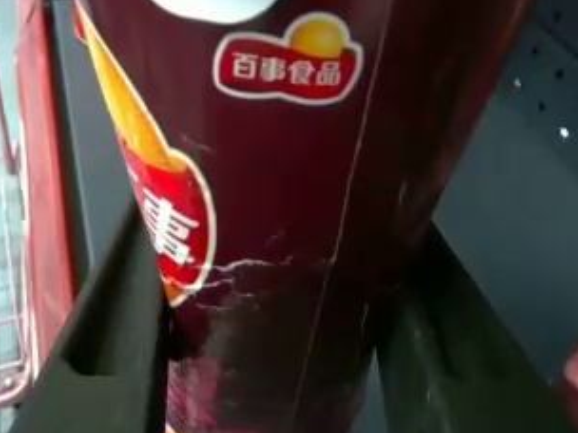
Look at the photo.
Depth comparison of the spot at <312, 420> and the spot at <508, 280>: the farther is the spot at <508, 280>.
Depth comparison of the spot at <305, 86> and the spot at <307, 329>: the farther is the spot at <307, 329>.
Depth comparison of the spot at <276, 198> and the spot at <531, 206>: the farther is the spot at <531, 206>.
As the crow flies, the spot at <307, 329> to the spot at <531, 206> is 30.4 cm.
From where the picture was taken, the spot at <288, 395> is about 10.6 cm away.
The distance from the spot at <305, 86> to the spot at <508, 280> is 28.4 cm.
